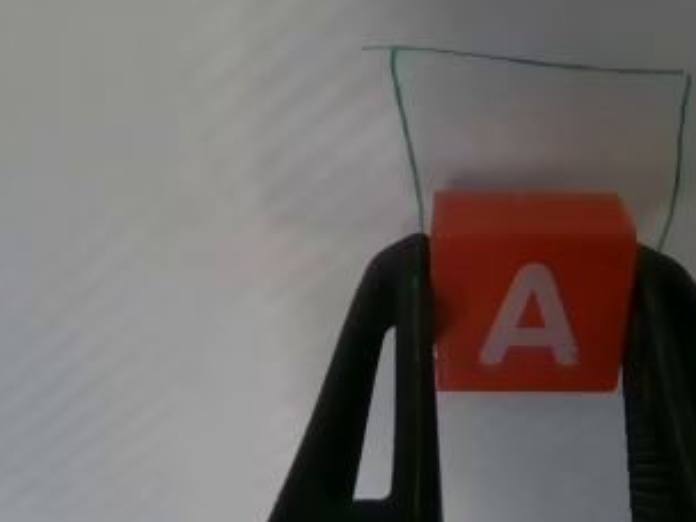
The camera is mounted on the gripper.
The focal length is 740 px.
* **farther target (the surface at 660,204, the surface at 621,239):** surface at 660,204
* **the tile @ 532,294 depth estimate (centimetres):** 11
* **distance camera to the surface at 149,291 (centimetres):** 15
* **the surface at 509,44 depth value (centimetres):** 12
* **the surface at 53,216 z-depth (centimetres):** 14
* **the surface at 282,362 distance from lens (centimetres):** 15
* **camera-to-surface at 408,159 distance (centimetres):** 13
